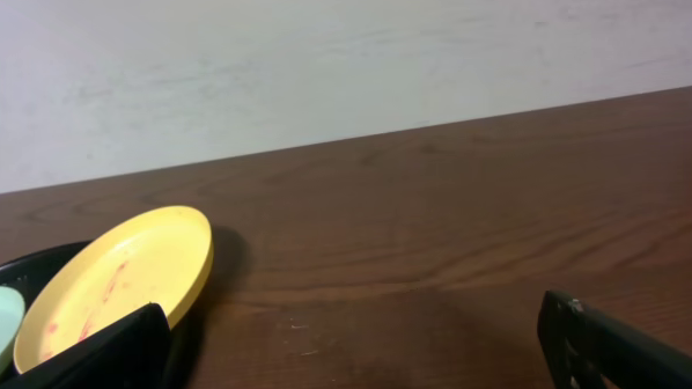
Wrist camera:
the spot at pixel (8, 240) camera depth - 516 mm
the spot at pixel (26, 30) camera depth - 532 mm
the spot at pixel (582, 351) camera depth - 79 mm
the spot at pixel (254, 324) camera depth - 318 mm
the spot at pixel (306, 160) camera depth - 579 mm
the spot at pixel (222, 37) camera depth - 541 mm
the spot at pixel (266, 134) z-depth - 615 mm
